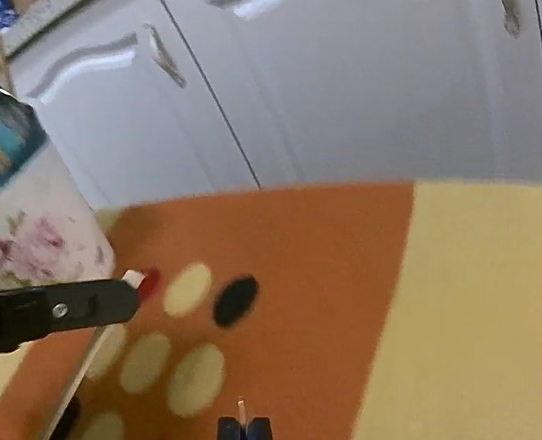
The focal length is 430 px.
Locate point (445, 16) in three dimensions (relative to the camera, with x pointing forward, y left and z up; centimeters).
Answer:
(41.2, -19.2, 23.6)

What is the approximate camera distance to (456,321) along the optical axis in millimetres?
177

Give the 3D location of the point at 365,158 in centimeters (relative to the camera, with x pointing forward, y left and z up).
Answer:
(58.9, -13.1, 8.9)

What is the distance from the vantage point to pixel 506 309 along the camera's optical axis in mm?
172

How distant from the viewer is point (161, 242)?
1.050ft

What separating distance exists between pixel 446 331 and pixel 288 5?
43.4 cm

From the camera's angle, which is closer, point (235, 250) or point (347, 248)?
point (347, 248)

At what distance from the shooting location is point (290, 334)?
20.6cm

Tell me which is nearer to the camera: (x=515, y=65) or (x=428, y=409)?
(x=428, y=409)

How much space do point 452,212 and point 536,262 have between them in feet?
0.197

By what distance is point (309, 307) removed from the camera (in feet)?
0.706

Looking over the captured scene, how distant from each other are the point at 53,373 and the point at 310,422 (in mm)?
186

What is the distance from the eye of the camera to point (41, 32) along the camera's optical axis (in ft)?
1.976

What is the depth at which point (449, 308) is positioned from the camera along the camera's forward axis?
18.4 cm

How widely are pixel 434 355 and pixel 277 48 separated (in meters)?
0.455

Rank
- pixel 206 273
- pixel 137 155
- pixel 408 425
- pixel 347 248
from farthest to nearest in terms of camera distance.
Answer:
pixel 137 155, pixel 206 273, pixel 347 248, pixel 408 425

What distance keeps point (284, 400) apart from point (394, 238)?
4.30 inches

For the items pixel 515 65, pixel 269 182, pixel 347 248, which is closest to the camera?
pixel 347 248

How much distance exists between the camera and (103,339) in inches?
10.14

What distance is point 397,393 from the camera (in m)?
0.161

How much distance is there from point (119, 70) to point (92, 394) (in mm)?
549

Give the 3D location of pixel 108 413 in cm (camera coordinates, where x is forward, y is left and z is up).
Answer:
(20.5, 9.0, -10.3)
